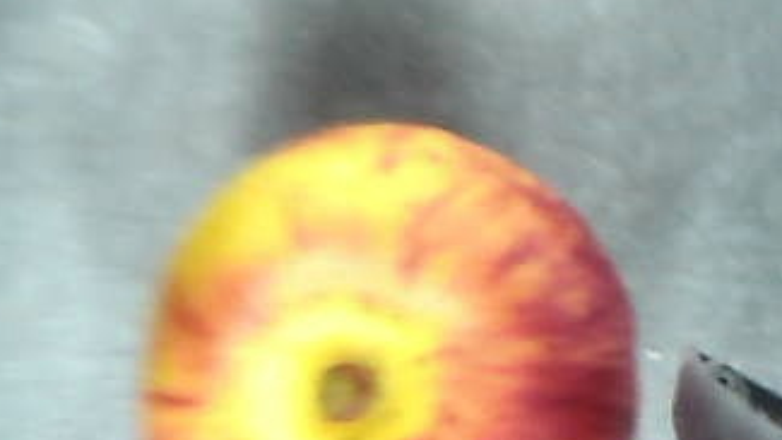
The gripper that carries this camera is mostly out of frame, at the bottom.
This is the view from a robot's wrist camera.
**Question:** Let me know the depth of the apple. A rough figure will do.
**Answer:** 14 cm

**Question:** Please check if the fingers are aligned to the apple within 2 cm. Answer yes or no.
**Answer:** yes

